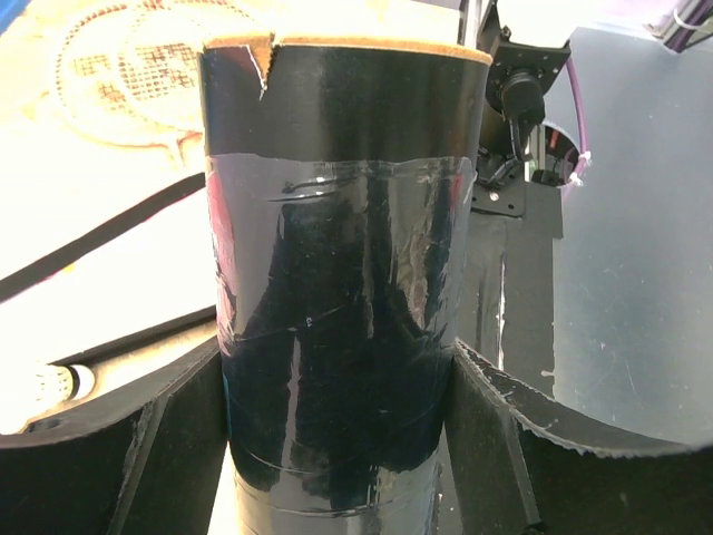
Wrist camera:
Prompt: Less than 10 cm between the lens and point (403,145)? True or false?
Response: True

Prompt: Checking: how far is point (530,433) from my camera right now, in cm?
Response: In this image, the depth of point (530,433) is roughly 7.1 cm.

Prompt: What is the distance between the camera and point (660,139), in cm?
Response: The range from the camera to point (660,139) is 52.3 cm.

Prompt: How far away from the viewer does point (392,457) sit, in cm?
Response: Looking through the camera, point (392,457) is about 10.4 cm away.

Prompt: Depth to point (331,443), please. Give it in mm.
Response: The camera is separated from point (331,443) by 98 mm.

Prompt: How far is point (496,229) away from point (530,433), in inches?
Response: The Euclidean distance from point (496,229) to point (530,433) measures 15.5 in.

